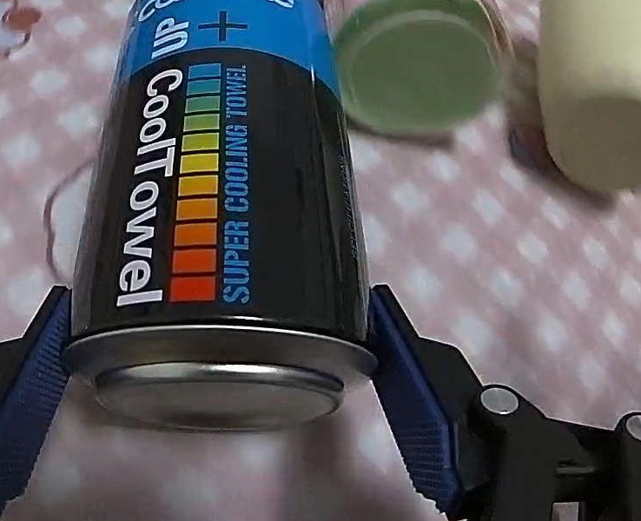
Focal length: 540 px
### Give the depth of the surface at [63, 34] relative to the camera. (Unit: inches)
7.2 inches.

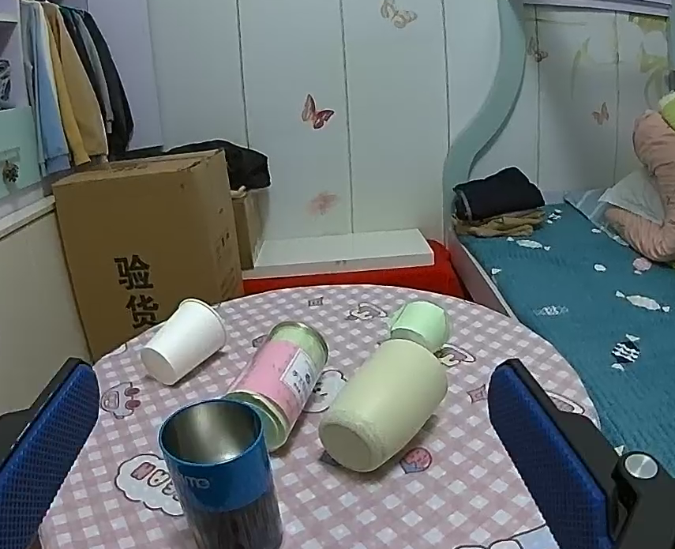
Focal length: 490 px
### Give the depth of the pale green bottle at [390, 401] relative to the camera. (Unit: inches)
14.7 inches.

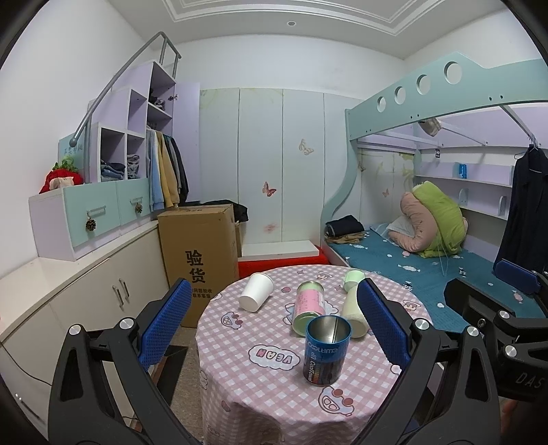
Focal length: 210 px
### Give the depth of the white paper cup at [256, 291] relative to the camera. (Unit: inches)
18.8 inches.

